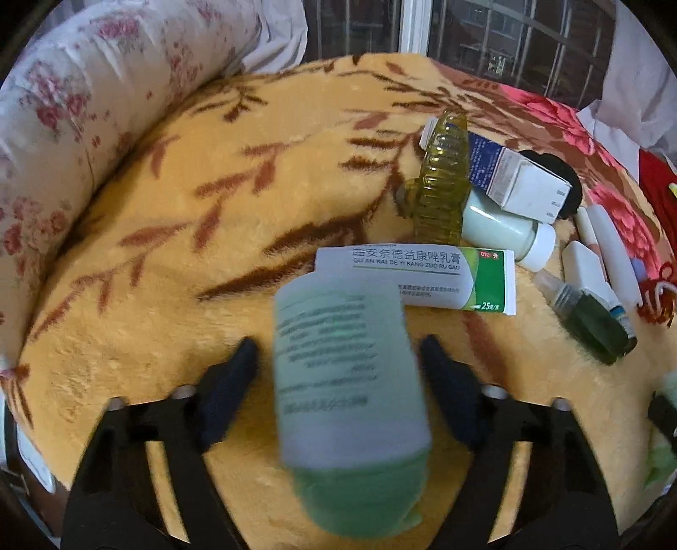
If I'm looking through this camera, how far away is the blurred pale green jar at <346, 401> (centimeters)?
It's roughly 5.7 centimeters from the lens.

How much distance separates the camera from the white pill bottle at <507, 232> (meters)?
Maybe 0.131 meters.

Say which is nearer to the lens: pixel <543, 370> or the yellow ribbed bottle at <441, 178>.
Pixel <543, 370>, it seems.

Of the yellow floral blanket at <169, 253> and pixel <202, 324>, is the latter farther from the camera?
nope

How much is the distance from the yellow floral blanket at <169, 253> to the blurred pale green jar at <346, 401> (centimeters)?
Roughly 14.6 centimeters.

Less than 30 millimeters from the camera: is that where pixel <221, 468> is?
nope

